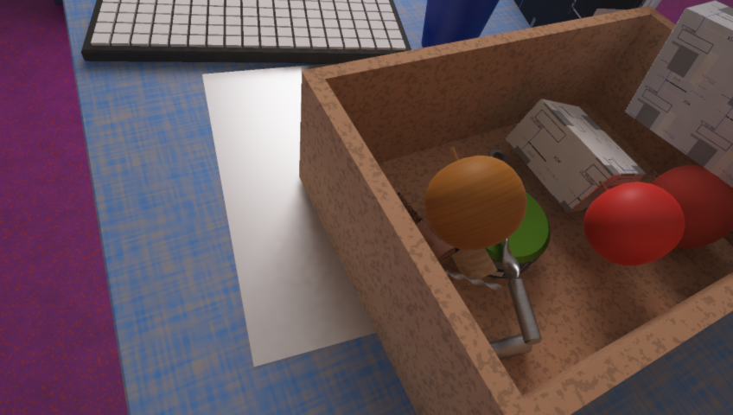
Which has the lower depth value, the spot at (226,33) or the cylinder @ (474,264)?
The cylinder @ (474,264)
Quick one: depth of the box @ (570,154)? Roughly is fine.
38 centimetres
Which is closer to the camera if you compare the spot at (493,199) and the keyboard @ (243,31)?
The spot at (493,199)
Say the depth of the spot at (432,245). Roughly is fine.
36 centimetres
